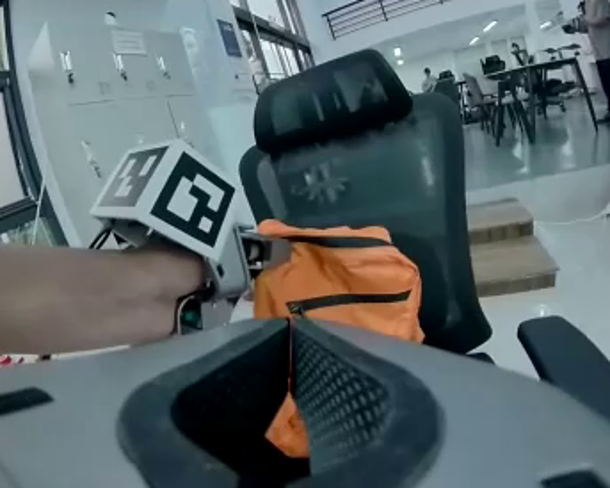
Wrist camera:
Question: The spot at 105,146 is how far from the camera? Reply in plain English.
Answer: The camera is separated from the spot at 105,146 by 100.6 centimeters.

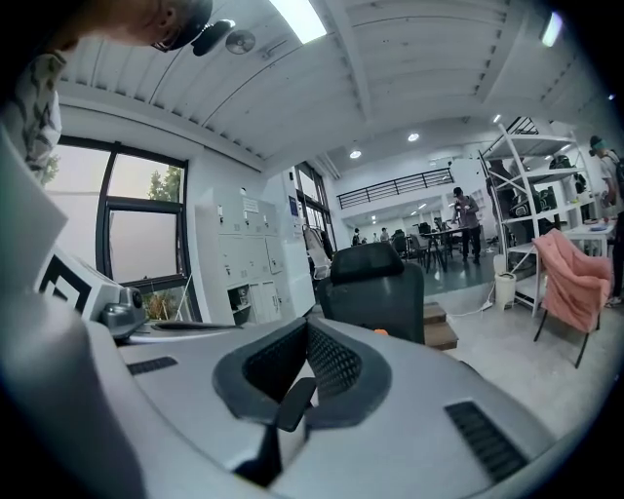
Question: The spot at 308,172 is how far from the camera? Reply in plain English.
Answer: The camera is separated from the spot at 308,172 by 474.4 centimeters.

